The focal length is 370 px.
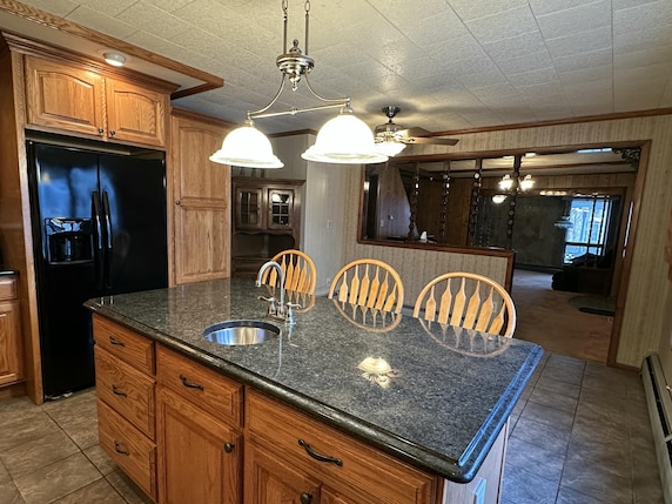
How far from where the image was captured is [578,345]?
421 centimetres

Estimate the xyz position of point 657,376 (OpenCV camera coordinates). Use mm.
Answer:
(2525, 984, 2935)

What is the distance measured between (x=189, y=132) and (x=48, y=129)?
1124mm

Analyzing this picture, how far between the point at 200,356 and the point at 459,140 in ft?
14.0

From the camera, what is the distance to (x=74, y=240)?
8.19 ft

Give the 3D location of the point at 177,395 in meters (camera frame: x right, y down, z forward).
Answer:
(-0.60, 0.54, 1.35)

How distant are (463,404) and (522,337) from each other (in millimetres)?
3900

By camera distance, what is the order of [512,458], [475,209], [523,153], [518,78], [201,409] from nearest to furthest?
[201,409] < [512,458] < [518,78] < [523,153] < [475,209]

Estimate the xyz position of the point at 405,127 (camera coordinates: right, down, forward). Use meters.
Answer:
(0.81, -1.45, 4.35)

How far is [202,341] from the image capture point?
1310mm

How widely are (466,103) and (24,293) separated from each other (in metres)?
3.86

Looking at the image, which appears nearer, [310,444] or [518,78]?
[310,444]

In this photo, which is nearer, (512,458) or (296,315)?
(296,315)

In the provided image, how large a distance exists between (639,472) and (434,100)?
3030mm

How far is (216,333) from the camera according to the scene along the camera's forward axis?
5.07 feet

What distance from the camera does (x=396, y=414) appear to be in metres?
0.89

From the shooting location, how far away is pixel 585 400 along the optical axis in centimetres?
291

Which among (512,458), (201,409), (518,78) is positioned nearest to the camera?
(201,409)

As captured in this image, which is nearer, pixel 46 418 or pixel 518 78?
pixel 46 418

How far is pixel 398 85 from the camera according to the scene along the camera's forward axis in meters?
3.02

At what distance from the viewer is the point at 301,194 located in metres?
4.76

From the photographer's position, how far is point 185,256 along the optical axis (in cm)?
330

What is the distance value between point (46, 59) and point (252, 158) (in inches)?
71.3
